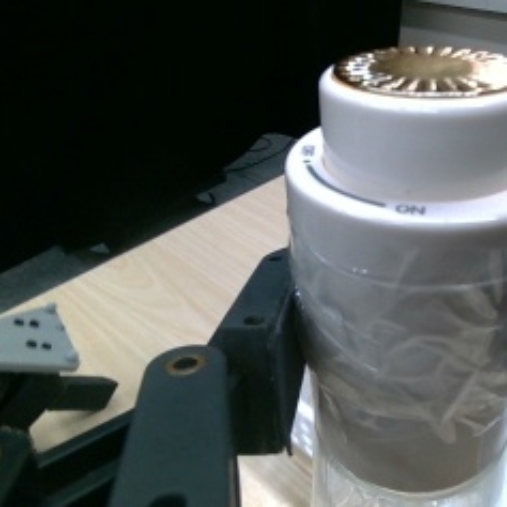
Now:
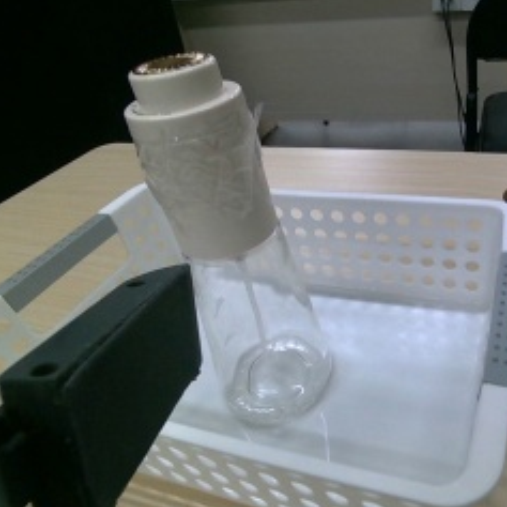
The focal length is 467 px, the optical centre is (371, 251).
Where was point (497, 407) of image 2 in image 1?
out of view
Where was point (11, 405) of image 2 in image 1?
on the gripper
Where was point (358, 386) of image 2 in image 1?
out of view
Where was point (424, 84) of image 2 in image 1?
out of view
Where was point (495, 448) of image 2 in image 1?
out of view
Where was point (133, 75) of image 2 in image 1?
moved
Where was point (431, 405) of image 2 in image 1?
out of view
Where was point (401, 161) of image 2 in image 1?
out of view
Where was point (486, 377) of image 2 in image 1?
out of view
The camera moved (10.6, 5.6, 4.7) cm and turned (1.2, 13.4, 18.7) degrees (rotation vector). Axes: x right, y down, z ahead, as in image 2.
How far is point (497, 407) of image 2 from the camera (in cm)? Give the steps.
In image 1: out of view, so can't triangulate
Depth ~ 16.0 cm
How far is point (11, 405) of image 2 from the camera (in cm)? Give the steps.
In image 1: it moves with the camera, so can't triangulate
Depth ~ 5.7 cm
